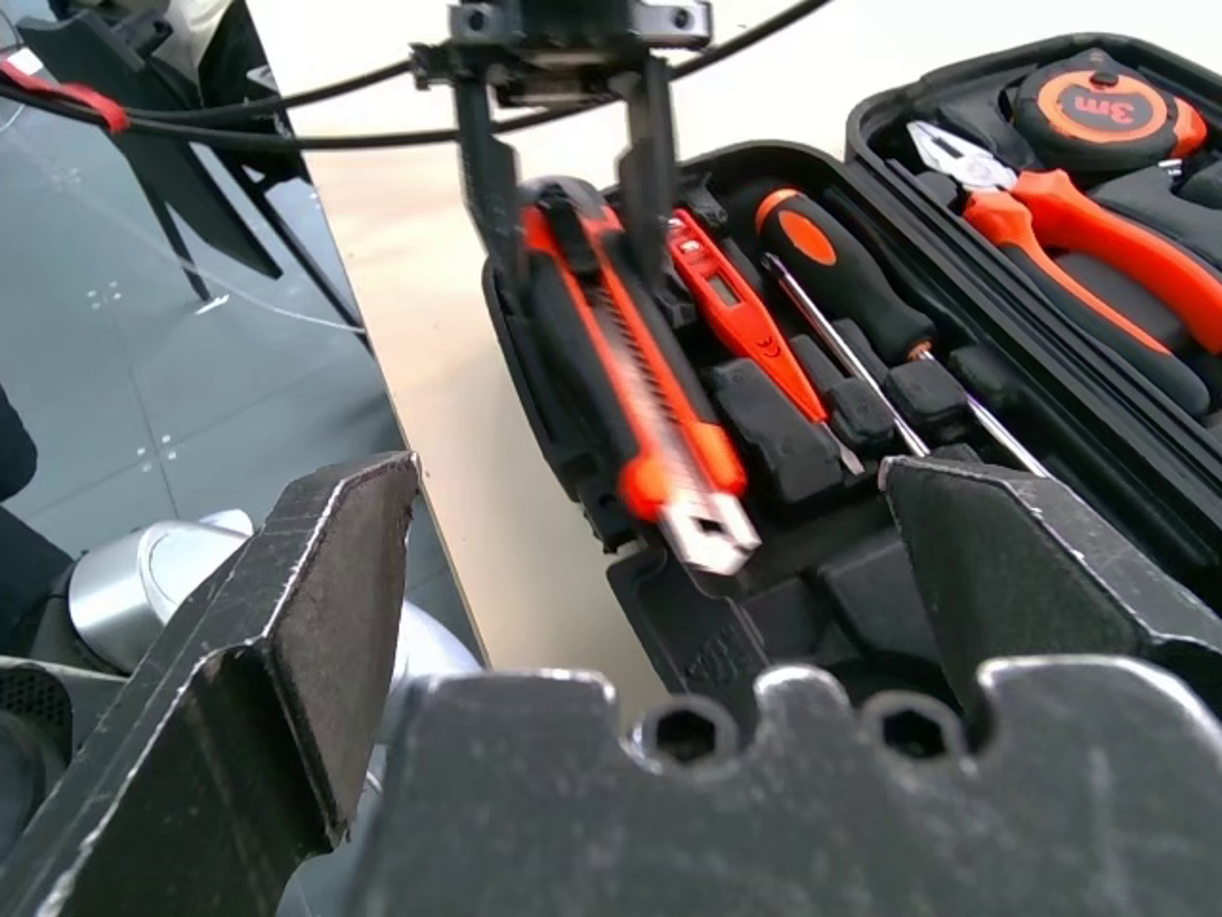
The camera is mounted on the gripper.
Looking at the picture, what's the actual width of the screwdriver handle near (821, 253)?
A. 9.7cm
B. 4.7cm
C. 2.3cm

C

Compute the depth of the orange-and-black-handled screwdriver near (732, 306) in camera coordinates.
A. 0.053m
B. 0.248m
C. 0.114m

B

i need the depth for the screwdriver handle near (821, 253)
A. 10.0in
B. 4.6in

A

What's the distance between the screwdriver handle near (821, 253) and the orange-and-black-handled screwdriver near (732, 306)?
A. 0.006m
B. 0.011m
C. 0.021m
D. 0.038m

D

